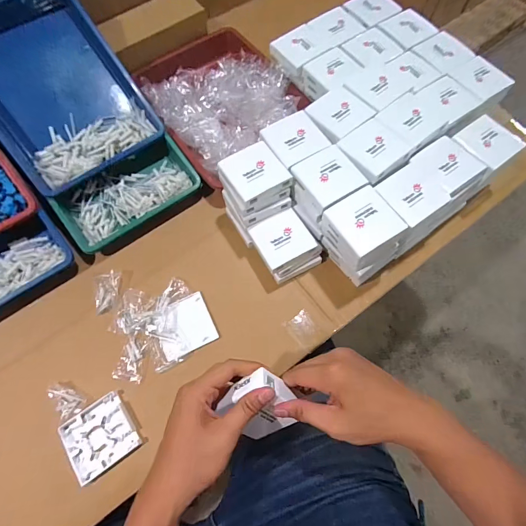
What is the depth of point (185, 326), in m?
0.526
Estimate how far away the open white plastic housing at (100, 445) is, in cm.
46.5
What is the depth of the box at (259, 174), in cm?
50.9
